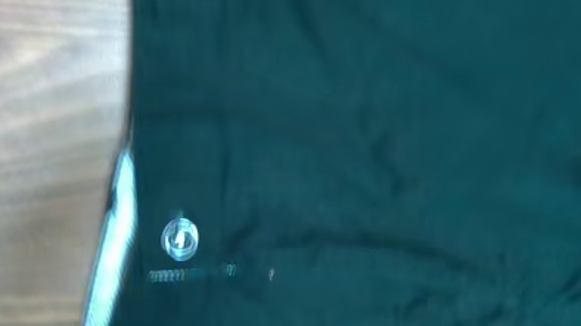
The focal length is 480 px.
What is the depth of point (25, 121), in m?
0.22
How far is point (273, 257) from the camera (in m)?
0.25
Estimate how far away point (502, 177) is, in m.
0.27
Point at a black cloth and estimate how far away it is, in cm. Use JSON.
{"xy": [423, 127], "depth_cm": 26.2}
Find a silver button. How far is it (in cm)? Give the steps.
Location: (182, 235)
Edge pixels: (167, 225), (195, 253)
Apparent size = √((195 - 167)² + (253 - 225)²) = 40 px
True size ≈ 2.0 cm
Depth = focal length · true size / apparent size = 480 · 2.0 / 40 = 24.0 cm
